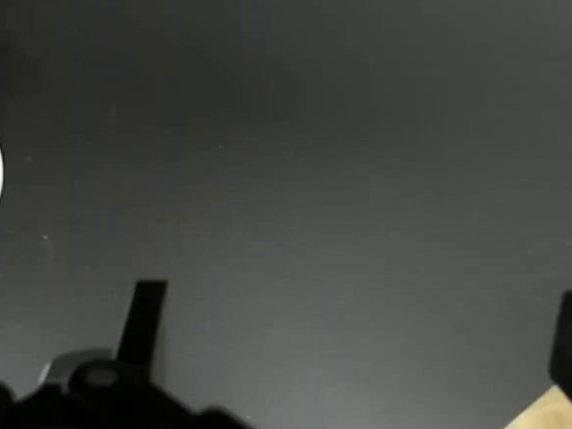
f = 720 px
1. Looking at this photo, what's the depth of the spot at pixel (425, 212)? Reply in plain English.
38.3 cm, roughly.
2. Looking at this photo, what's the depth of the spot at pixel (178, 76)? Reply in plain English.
30.3 cm, roughly.
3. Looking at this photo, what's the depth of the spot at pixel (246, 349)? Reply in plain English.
43.4 cm, roughly.
